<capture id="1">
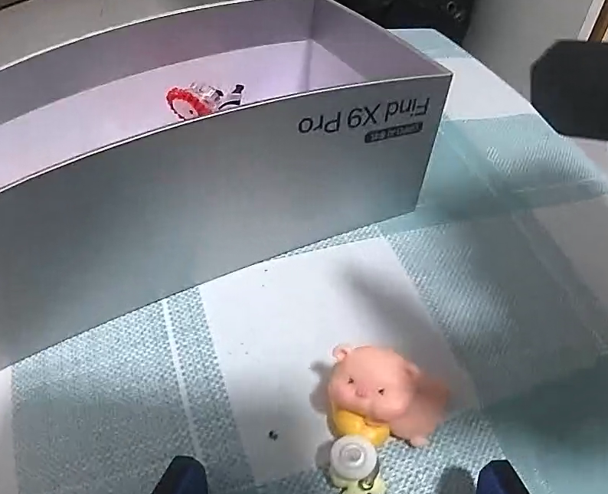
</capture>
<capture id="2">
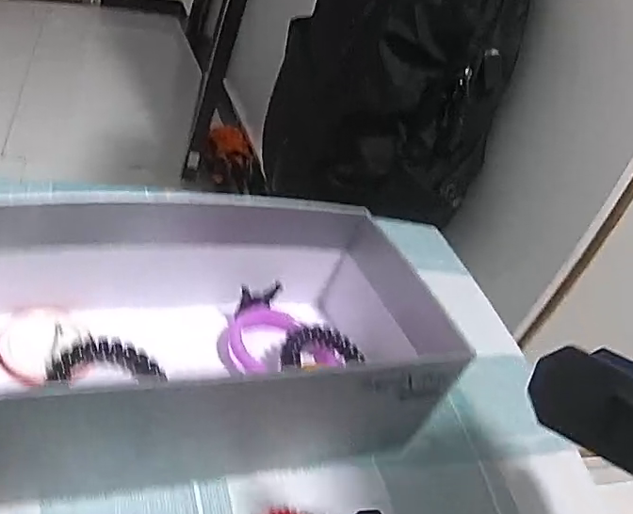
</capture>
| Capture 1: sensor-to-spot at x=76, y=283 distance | 13 cm |
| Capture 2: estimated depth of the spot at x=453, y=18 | 47 cm |
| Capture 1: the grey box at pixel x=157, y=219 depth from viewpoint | 13 cm |
